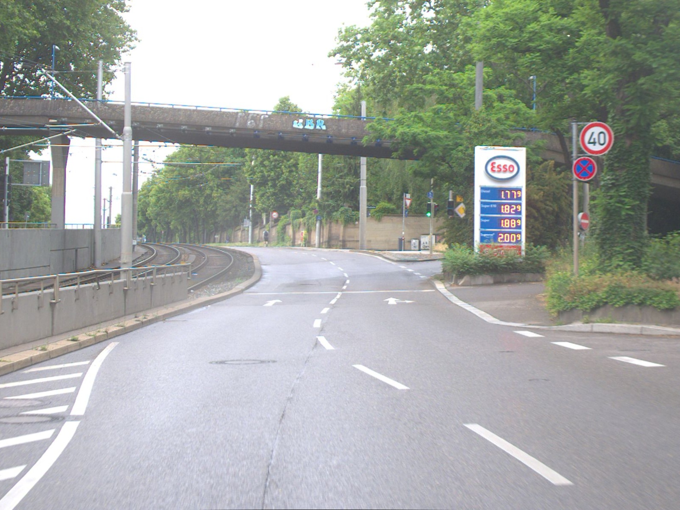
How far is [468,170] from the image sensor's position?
170 ft

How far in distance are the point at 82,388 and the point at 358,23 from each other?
50183 mm

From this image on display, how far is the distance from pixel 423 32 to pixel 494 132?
39.5 feet

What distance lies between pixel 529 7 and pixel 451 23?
3075 centimetres

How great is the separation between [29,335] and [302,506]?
40.0 feet

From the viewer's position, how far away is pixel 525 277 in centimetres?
4977

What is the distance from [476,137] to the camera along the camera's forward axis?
5298cm

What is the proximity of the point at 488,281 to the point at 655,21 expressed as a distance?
77.0 feet

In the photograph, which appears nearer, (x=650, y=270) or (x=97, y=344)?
(x=97, y=344)

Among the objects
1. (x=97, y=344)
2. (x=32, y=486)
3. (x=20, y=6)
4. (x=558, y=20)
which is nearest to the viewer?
(x=32, y=486)

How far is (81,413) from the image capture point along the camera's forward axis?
1330 centimetres

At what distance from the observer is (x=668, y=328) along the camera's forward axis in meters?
22.8

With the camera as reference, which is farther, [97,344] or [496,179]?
[496,179]

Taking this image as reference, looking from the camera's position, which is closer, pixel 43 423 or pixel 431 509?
pixel 431 509

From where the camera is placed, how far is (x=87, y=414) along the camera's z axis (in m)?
13.0

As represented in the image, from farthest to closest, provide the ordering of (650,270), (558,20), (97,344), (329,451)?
(558,20)
(650,270)
(97,344)
(329,451)

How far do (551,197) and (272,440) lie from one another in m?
42.0

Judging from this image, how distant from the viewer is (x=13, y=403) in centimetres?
1400

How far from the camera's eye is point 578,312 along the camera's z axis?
81.7 feet

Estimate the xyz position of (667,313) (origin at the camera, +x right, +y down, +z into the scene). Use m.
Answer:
(5.19, 0.92, 23.16)

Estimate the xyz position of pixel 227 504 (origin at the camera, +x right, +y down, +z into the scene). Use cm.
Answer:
(-65, 142, 834)

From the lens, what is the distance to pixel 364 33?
63441 mm

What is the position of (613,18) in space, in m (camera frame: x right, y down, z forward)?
(4.86, -4.19, 26.00)
